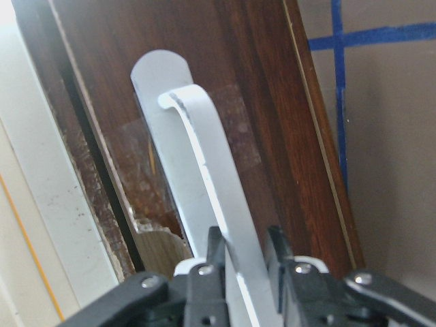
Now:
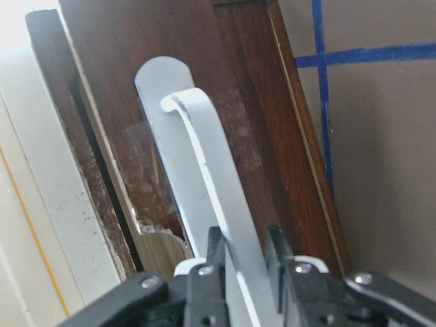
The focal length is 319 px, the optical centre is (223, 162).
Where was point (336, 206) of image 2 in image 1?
[350, 201]
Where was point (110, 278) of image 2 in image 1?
[106, 279]
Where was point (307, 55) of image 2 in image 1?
[322, 36]
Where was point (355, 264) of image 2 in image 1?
[368, 263]
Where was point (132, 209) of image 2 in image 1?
[129, 208]
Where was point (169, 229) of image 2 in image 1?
[167, 228]
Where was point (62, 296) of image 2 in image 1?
[54, 298]
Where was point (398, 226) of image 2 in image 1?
[420, 224]
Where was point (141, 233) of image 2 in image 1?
[139, 232]
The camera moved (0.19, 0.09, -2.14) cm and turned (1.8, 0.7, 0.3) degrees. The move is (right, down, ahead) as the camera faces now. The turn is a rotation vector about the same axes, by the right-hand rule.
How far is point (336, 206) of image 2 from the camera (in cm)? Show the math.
Same point in image 1: (350, 201)
Lens distortion: small
With the camera's turn undone = (350, 201) rotated by (-1.8, -0.7, -0.3) degrees = (346, 210)
Shift in x = 346 − 336 = 10 px
Pixels from centre = 346 − 223 = 123 px
Depth = (focal length × move right − pixels from centre × move ahead) / shift = (319 × 0.19 − 123 × (-2.14)) / 10 = (60.61 − (-263.22)) / 10 = 323.83 / 10 = 32.4 cm
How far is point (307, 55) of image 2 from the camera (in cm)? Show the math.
Same point in image 1: (322, 36)
Lens distortion: small
With the camera's turn undone = (322, 36) rotated by (-1.8, -0.7, -0.3) degrees = (316, 47)
Shift in x = 316 − 307 = 9 px, too small to triangulate
Depth by eye ≈ 28.2 cm
